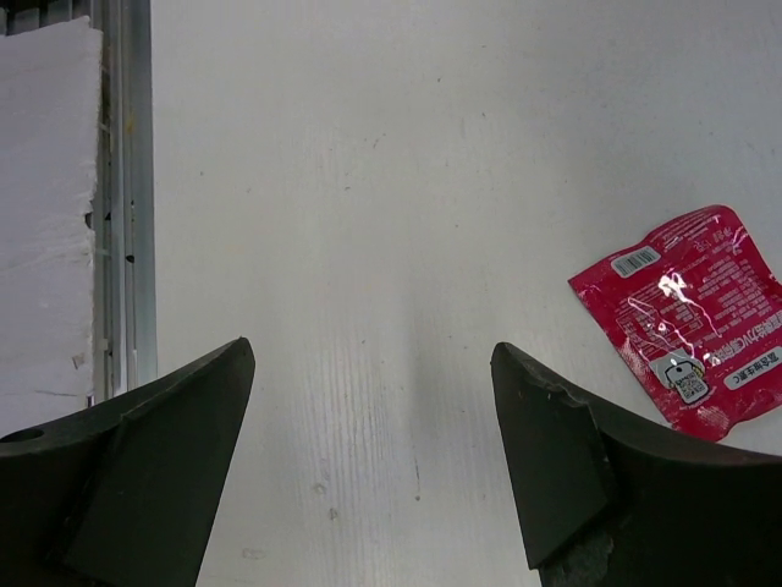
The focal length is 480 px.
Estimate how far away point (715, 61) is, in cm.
26.9
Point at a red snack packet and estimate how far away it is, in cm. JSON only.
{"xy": [686, 302], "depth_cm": 24.3}
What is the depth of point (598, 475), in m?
0.076
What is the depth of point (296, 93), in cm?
31.5
